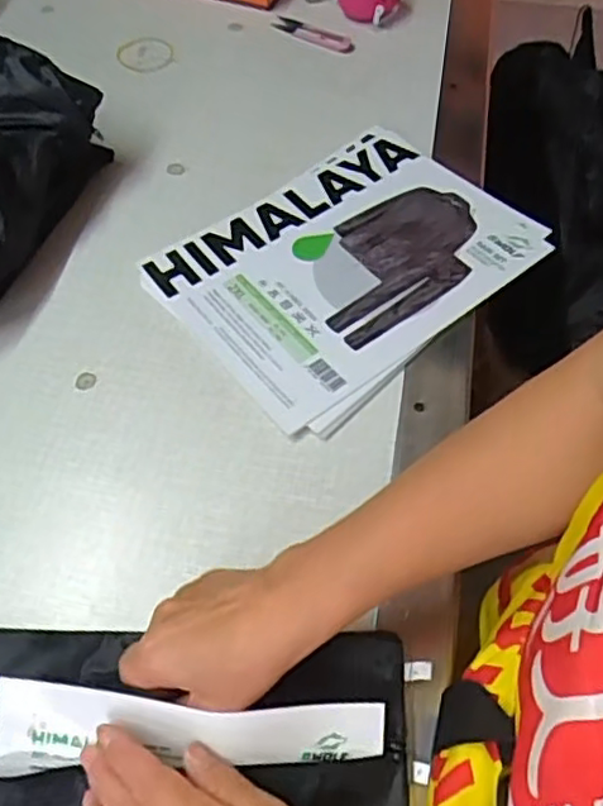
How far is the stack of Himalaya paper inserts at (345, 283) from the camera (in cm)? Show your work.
Endpoints: (221, 365), (455, 172)
True size ~ 25.7 cm
Apparent size = sqrt((455 - 221)**2 + (365 - 172)**2) = 303 px
Focal length ~ 740 px
Depth = focal length * true size / apparent size = 740 * 25.7 / 303 = 62.8 cm
